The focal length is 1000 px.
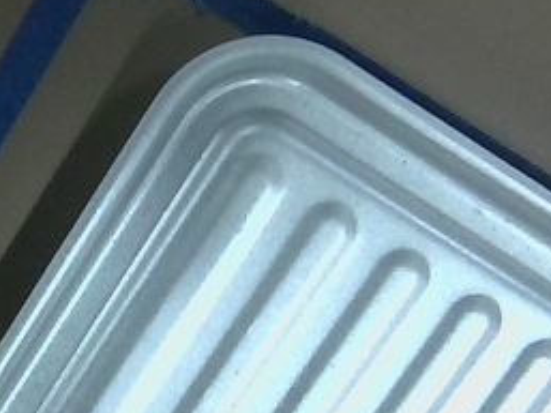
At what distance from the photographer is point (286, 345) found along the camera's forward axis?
0.749ft

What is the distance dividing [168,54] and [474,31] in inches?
2.64

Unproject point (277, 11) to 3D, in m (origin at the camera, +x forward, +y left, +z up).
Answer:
(0.220, 0.000, 0.042)

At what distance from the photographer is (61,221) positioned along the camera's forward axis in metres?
0.219

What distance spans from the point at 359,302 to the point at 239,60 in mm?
62

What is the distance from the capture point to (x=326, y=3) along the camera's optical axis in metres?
0.221

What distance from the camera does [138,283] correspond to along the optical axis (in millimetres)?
222

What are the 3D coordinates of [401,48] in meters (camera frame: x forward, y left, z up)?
(0.224, -0.027, 0.035)

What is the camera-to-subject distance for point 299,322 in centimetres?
22.8

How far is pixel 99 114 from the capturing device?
0.712 feet

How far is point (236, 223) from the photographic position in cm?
22.3

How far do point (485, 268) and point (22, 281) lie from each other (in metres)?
0.105

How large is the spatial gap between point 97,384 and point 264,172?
0.061 meters

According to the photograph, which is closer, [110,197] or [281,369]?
[110,197]

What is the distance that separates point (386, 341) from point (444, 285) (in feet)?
0.059

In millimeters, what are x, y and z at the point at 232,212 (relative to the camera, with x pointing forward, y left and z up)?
(222, 10, -1)

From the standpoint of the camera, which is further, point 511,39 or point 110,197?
point 511,39

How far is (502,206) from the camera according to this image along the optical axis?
228 mm

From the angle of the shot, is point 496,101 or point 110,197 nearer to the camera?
point 110,197

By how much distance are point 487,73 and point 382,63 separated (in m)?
0.023

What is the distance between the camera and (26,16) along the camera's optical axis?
21.2 cm
